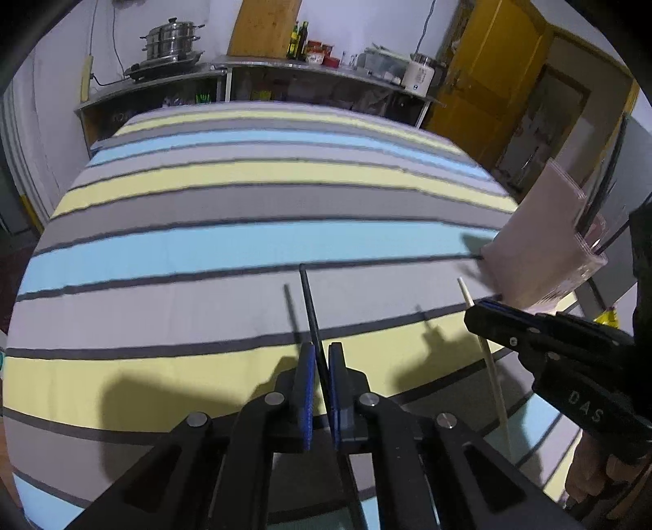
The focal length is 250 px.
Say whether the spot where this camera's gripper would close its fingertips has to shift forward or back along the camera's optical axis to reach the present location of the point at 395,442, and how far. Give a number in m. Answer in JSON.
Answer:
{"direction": "back", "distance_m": 0.072}

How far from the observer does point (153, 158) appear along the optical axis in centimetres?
22.5

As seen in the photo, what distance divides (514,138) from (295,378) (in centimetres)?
397.9

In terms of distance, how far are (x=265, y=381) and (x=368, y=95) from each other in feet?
5.378

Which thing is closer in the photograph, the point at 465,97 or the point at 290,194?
the point at 290,194

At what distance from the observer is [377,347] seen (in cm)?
15.7

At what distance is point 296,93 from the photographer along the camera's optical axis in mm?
1125

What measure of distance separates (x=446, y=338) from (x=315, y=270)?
4.44 inches

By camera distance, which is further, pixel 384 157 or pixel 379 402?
pixel 384 157

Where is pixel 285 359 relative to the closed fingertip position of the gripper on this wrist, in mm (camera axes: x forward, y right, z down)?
(10, -22, 9)

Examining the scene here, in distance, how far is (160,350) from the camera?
0.407 ft

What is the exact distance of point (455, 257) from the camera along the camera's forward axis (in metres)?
0.229

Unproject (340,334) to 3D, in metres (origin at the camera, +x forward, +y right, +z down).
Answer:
(0.158, 0.011, 0.031)

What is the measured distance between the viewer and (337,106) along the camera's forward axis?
4.077ft

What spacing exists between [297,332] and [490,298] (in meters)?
0.193

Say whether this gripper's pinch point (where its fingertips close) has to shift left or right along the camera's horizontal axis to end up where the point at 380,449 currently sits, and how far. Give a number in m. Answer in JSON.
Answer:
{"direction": "right", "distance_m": 0.017}

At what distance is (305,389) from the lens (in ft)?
0.285

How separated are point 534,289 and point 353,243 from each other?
189 millimetres

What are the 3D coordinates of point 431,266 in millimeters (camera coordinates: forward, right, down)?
(212, 98, -17)

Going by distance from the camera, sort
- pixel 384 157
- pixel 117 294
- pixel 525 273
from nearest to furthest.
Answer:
pixel 117 294
pixel 525 273
pixel 384 157

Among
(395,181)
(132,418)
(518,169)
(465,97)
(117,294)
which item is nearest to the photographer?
(132,418)

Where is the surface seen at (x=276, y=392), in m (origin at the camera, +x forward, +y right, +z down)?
(0.083, -0.017, 0.039)

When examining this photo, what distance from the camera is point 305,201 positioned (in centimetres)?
22.4

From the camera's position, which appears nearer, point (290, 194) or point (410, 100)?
point (290, 194)

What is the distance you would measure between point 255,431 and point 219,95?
3.905 feet

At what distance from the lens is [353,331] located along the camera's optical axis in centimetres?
16.1

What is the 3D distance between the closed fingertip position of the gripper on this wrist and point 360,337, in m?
0.038
